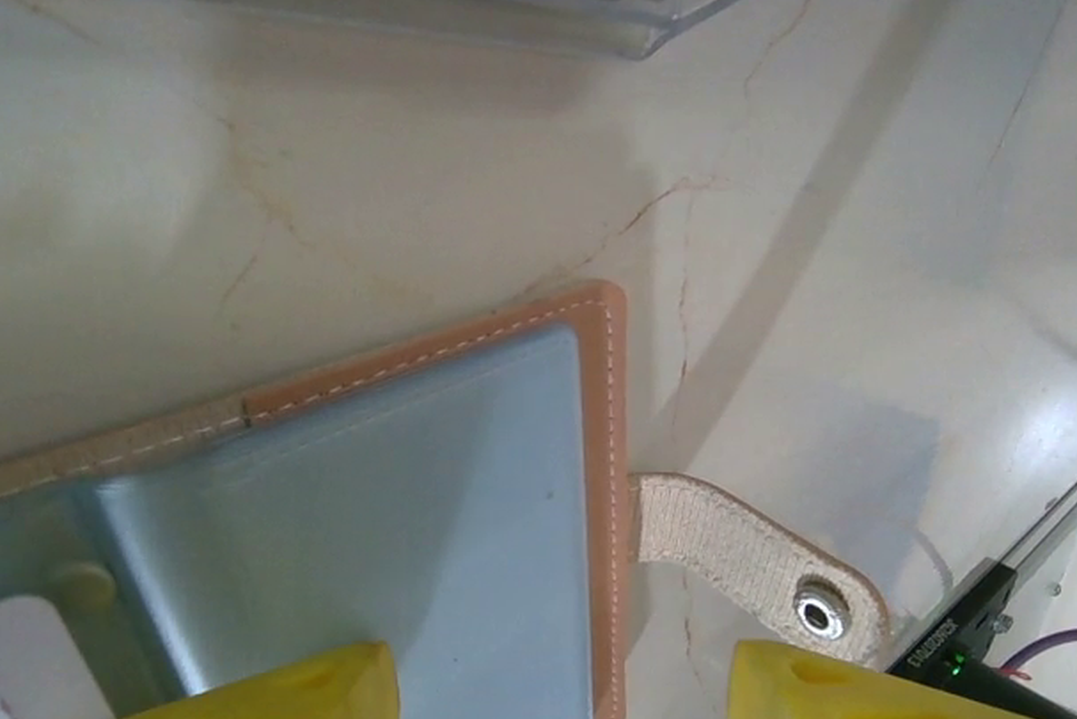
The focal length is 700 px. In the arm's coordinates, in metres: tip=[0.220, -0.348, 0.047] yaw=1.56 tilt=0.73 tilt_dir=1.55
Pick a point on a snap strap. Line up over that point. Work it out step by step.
Snap strap: at (763, 581)
Spot straight below the gripper: (481, 607)
Error right in the picture ≈ 0.047 m
Error up in the picture ≈ -0.008 m, ignoring height (the point only appears above the landing spot because of the viewpoint)
Picture right, in the arm's axes = (cos(yaw), sin(yaw)) = (cos(1.56), sin(1.56)) = (0.011, 1.000)
Picture up, in the arm's axes = (-sin(yaw), cos(yaw)) = (-1.000, 0.011)
Move = error right × picture right + error up × picture up = 0.047 × (0.011, 1.000) + (-0.008) × (-1.000, 0.011) = (0.009, 0.047) m
New position = tip + move = (0.220, -0.348) + (0.009, 0.047) = (0.229, -0.301) m
Distance to move = √(0.009² + 0.047²) = 0.048 m
Lined up to begin with (within 0.02 m)? 0.048 ≥ 0.02, so no
